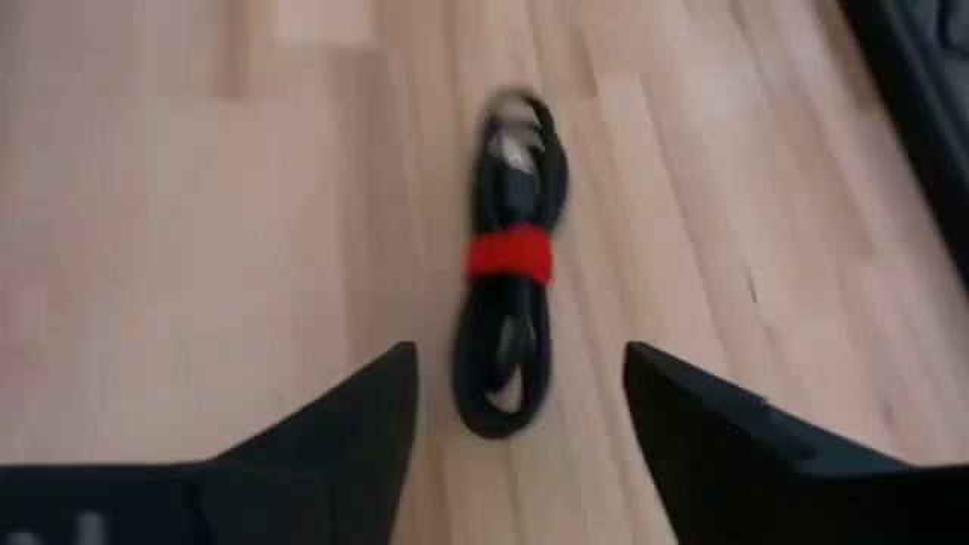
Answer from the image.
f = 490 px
In the approach direction, what's the distance between the fingertips and the red strap at (509,252) in centimetres?
About 6.2 centimeters.

How far do the fingertips need to slide left or right to match up with the red strap at (509,252) in centimetres?
Left 0.1 centimeters.

Gripper-frame vertical error to the red strap at (509,252) in centimetres?
Up 0.5 centimeters.

